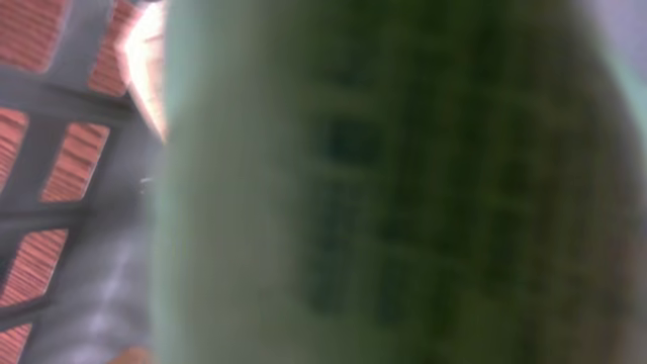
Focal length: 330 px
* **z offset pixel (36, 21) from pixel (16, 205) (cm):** 7.0
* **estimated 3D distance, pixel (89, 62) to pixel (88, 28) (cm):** 0.9
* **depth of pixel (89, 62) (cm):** 8.8
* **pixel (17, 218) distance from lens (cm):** 9.1
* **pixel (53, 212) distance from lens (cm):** 9.9
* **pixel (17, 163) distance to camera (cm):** 8.4
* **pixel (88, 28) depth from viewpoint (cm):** 8.4
